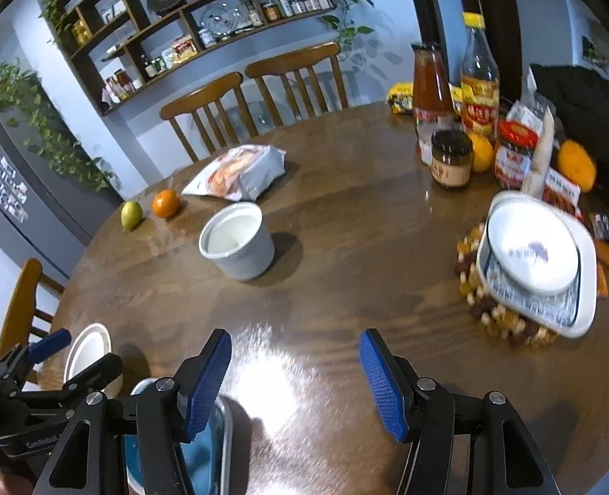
Pixel (480,323) is at a depth of 8.0 inches.
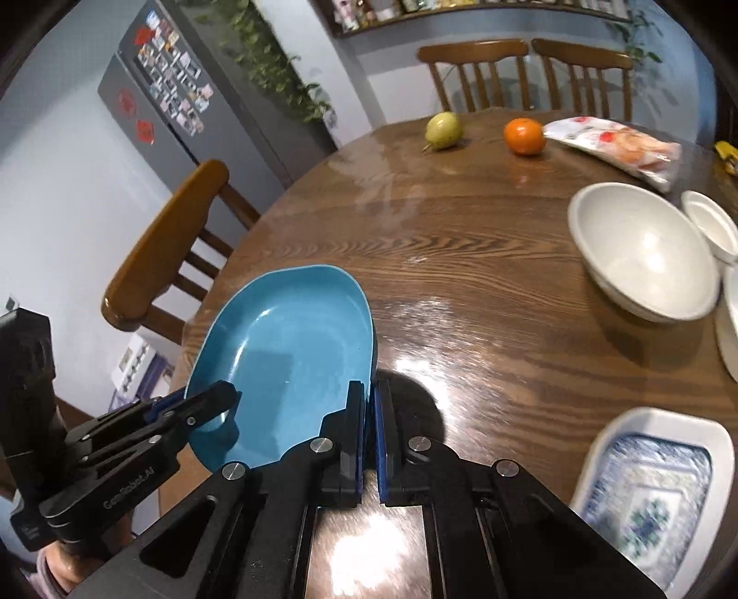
Pixel (249,384) is at a depth of 6.7 inches.
